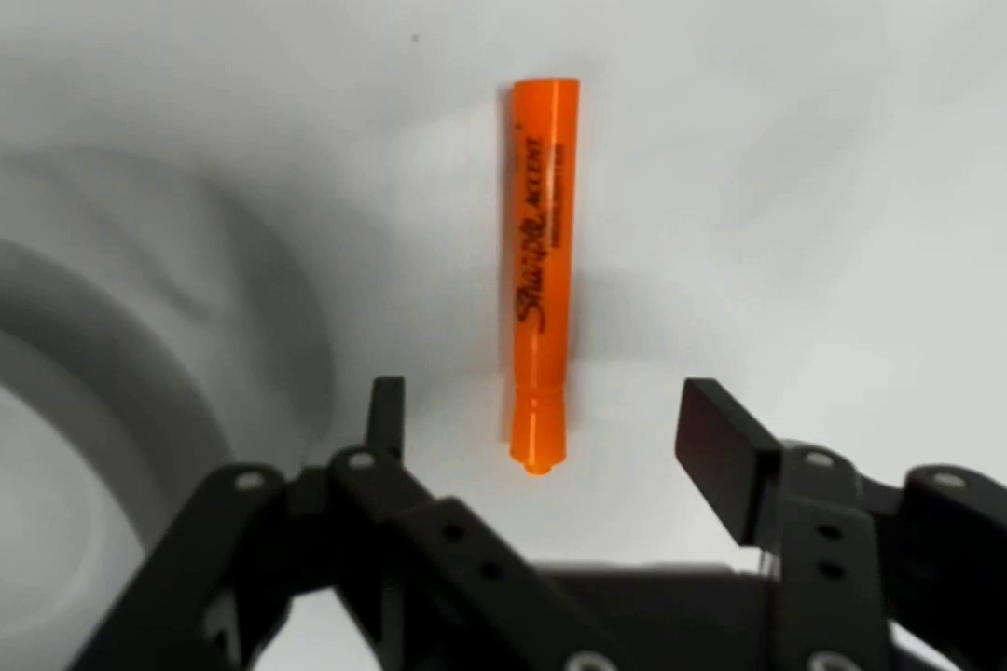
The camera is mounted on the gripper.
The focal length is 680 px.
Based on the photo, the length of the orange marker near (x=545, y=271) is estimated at 4.7in.
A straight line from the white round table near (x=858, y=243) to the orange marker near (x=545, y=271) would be 4.2in long.
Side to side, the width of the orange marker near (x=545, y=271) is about 0.7in.
